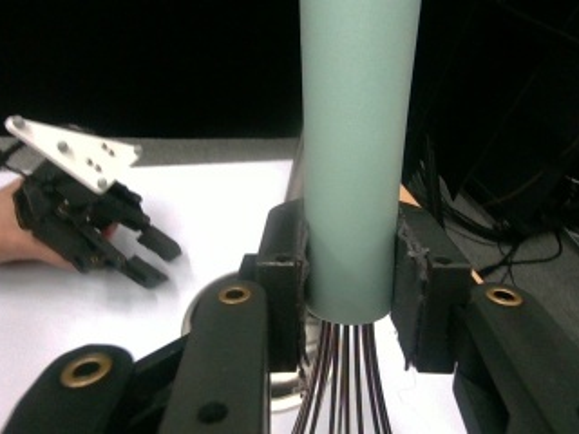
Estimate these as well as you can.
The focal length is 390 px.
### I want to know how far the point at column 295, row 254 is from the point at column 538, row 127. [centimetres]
157.9 centimetres

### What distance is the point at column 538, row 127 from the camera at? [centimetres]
134.7 centimetres

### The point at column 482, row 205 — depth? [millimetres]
1637 millimetres

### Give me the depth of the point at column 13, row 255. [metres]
0.341 metres

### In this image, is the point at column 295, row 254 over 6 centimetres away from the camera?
yep

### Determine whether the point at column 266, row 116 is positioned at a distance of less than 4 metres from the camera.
yep

